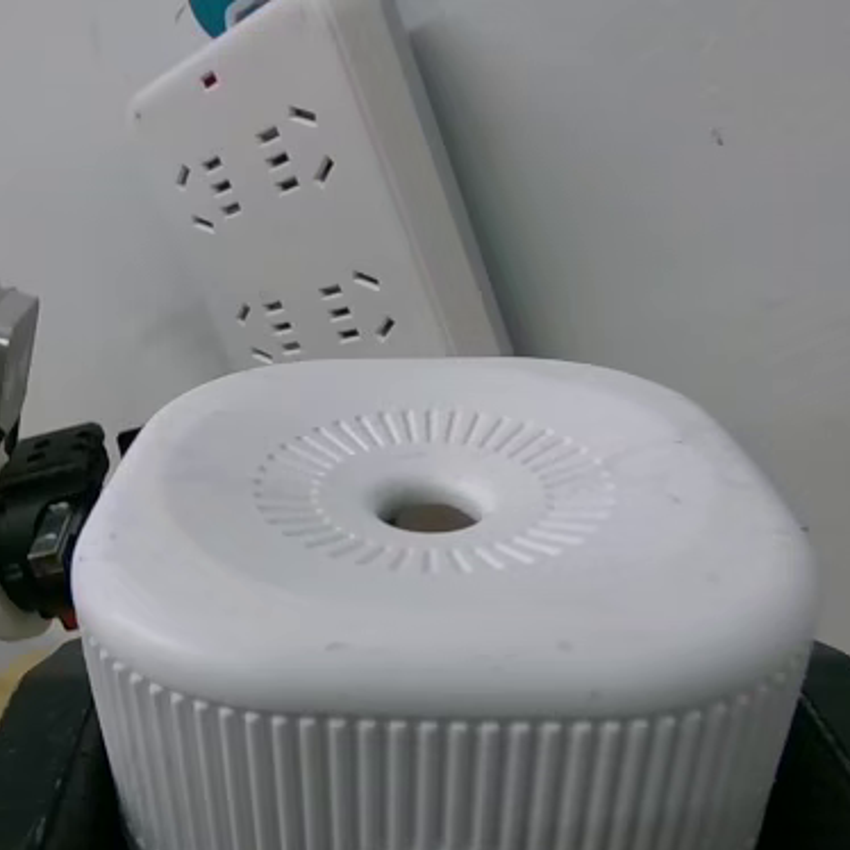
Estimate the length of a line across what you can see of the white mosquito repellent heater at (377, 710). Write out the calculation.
Real size: about 5.0 cm
Opposite edges: (98, 710), (792, 710)
Apparent size = 792 - 98 = 694 px
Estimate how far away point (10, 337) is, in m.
0.249
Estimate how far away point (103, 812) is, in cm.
7.1
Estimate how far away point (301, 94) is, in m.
0.224
